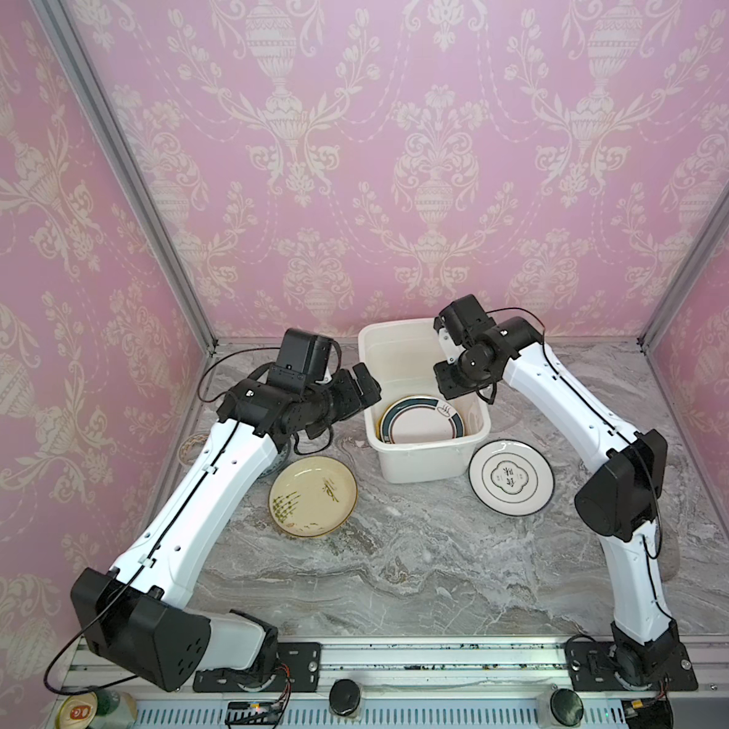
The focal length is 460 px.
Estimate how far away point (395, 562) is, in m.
0.868
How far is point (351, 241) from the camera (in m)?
1.039
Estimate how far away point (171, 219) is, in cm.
100.0
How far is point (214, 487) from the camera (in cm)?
45.3
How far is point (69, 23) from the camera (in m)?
0.722
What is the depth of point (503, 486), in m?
0.962
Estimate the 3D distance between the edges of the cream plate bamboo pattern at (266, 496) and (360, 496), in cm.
19.3
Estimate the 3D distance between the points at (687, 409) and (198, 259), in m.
1.231
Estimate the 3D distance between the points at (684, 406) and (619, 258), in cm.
40.1
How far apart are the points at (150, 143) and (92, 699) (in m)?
0.932
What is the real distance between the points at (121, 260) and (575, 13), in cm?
91.4
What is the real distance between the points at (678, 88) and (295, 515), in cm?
105.2
